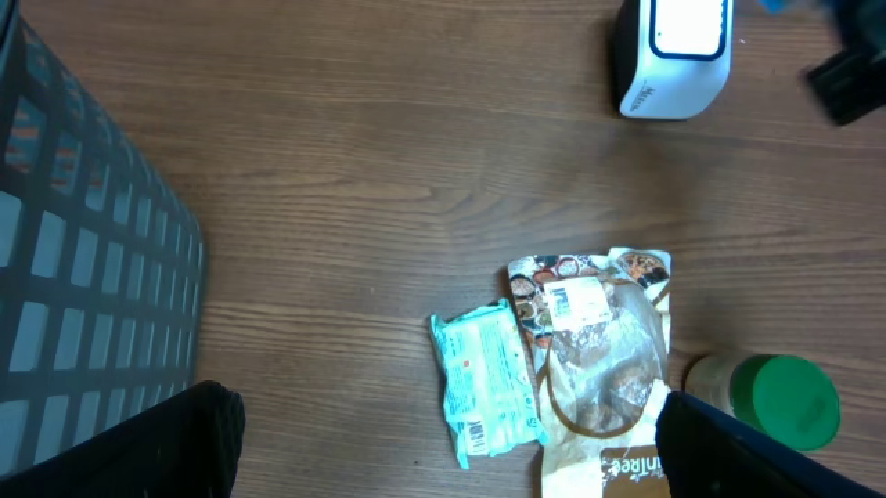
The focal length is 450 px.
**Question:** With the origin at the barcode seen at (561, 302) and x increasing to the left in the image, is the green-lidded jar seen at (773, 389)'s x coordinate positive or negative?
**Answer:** Negative.

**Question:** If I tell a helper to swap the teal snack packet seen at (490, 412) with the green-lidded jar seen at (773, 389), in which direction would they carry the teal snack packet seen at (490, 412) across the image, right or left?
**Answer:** Right.

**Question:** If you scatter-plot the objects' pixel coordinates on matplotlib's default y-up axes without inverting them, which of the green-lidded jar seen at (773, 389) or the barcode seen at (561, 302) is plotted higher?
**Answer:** The green-lidded jar.

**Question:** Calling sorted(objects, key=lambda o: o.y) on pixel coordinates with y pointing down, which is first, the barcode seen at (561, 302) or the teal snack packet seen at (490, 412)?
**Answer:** The barcode.

